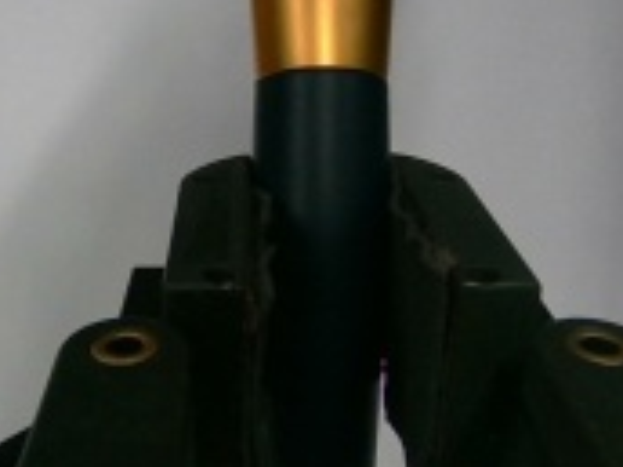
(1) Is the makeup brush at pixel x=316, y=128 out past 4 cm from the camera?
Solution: yes
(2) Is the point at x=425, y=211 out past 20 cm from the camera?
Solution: no
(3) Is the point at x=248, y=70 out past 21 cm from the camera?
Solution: yes
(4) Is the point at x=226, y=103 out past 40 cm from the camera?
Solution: no
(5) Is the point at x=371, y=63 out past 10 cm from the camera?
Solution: no
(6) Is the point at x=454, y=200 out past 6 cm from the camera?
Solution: yes
